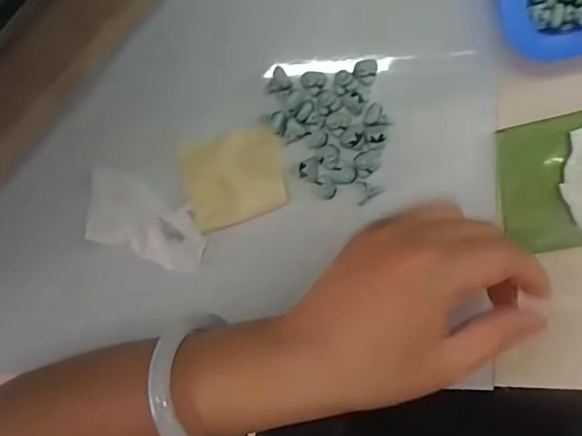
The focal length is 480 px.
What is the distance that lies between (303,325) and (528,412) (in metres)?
0.228

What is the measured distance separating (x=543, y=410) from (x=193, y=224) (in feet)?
0.910

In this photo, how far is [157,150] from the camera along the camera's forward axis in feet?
0.850

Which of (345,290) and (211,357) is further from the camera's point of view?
(211,357)

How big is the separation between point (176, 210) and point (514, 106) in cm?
17.9

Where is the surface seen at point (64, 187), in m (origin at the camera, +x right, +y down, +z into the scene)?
(-0.130, -0.018, 0.276)

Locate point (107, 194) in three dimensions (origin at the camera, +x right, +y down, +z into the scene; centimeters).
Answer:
(-9.9, -1.3, 25.9)

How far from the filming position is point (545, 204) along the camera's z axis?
23.6 cm

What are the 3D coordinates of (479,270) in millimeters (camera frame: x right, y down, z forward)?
(71, 20, 182)

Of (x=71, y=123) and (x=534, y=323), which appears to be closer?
(x=534, y=323)

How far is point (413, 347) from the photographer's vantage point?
0.183 m

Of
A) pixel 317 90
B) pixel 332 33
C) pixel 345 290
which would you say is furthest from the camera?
pixel 332 33

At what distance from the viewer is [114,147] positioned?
260 mm

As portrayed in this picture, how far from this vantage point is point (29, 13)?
0.215 metres

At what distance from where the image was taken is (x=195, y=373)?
212 mm

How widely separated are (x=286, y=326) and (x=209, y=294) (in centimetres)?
5.8

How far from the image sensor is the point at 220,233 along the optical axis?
0.843 ft

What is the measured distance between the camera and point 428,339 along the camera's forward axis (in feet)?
0.600

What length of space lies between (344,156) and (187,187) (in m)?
0.082

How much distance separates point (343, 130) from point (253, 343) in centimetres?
11.2

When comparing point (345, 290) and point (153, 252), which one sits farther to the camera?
point (153, 252)

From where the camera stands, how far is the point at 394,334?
0.593 ft

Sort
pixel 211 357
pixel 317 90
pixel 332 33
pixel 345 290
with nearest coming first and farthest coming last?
1. pixel 345 290
2. pixel 211 357
3. pixel 317 90
4. pixel 332 33
